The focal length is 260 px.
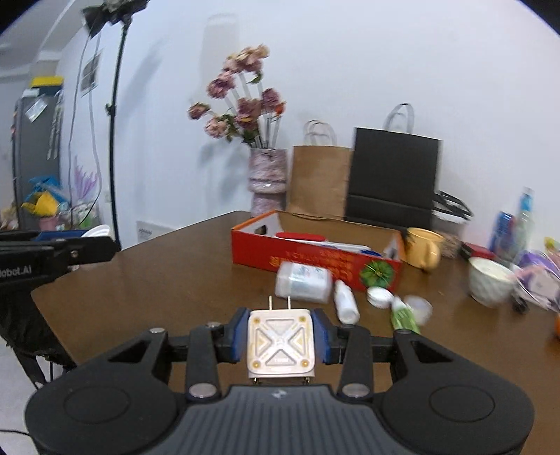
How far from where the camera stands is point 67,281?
1.314ft

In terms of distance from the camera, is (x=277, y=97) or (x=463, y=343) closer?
(x=463, y=343)

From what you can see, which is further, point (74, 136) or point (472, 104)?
point (74, 136)

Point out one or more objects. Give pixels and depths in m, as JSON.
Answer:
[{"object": "red box", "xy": [315, 257], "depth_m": 0.460}, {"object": "white charger plug", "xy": [280, 343], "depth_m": 0.115}]

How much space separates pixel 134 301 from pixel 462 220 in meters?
0.786

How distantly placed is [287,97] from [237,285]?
2.339ft

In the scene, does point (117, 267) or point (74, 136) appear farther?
point (74, 136)

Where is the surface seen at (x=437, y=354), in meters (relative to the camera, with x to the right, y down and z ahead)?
(0.052, 0.034, 0.070)

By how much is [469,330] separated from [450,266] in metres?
0.301

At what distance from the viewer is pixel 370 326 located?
354mm

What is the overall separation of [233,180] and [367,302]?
2.571ft

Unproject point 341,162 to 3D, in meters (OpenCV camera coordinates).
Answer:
(0.186, -0.274, 0.749)

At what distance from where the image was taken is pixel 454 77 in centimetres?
53.4

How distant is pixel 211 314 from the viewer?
364 millimetres

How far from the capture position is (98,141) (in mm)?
1420

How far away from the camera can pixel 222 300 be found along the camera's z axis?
0.402 meters

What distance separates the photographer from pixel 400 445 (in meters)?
0.036

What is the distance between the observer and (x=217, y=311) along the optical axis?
14.75 inches
